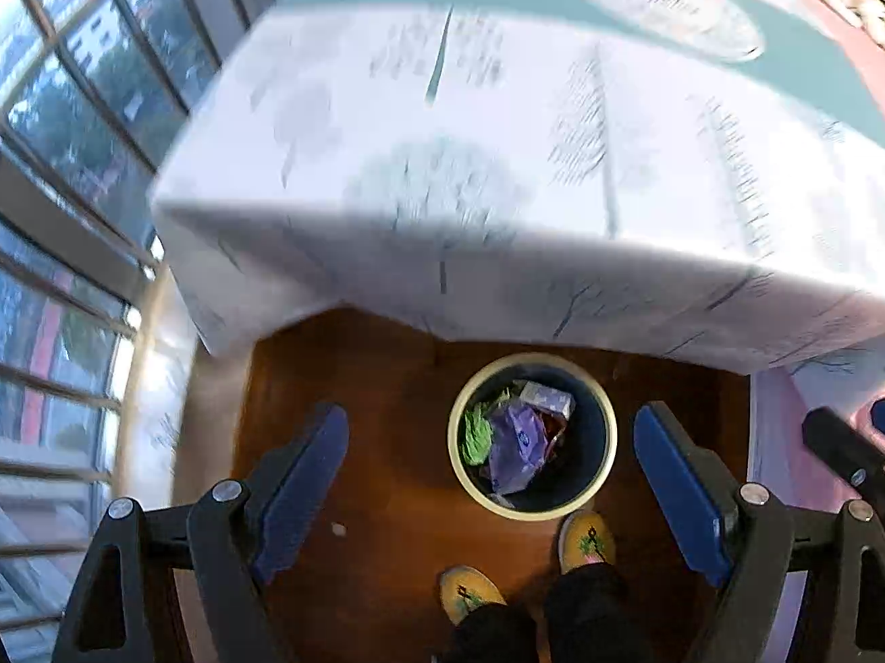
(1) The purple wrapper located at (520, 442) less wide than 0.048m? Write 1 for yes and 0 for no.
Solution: 0
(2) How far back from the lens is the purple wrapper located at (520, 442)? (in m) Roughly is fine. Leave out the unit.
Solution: 0.62
